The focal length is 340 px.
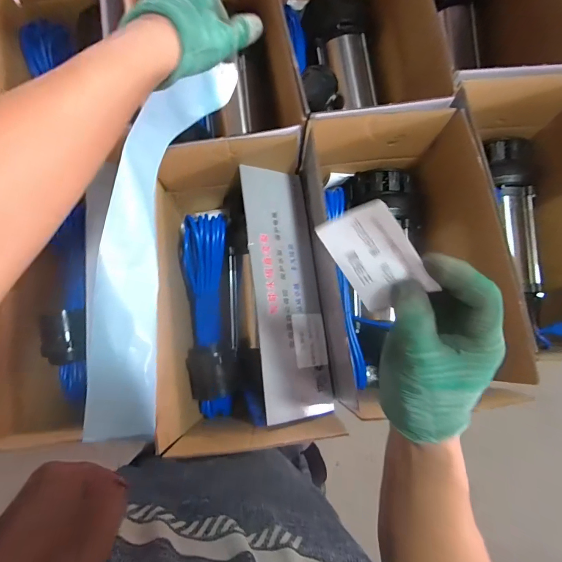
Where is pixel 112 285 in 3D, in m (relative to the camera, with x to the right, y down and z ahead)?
(-0.179, 0.004, 0.358)

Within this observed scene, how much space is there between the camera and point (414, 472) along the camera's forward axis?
286 millimetres

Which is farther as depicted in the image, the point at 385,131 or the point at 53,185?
the point at 385,131

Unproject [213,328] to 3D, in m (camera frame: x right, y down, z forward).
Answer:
(-0.121, 0.085, 0.599)

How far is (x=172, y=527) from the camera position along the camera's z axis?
0.24 meters

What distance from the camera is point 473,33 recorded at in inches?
27.31

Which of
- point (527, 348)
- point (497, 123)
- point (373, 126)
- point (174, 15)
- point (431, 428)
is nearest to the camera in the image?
point (431, 428)

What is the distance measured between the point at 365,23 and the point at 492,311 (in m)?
0.71

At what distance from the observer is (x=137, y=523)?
0.755ft

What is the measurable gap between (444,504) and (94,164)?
1.351 feet

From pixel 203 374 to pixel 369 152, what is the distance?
45.9 cm

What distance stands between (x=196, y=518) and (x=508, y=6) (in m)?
0.97

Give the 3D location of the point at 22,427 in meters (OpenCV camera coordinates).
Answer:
(-0.372, 0.211, 0.485)

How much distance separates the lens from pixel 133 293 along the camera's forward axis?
370 mm

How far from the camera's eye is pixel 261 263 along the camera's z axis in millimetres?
505

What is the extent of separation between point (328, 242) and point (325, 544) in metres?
0.24

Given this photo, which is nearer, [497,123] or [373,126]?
[373,126]

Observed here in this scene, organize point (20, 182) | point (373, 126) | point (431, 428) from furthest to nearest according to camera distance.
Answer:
point (373, 126)
point (431, 428)
point (20, 182)

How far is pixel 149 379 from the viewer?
0.39 m

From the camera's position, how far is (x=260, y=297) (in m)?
0.49

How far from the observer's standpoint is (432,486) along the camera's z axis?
11.28 inches

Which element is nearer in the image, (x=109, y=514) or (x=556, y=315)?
(x=109, y=514)

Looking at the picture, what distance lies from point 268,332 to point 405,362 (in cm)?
25.8
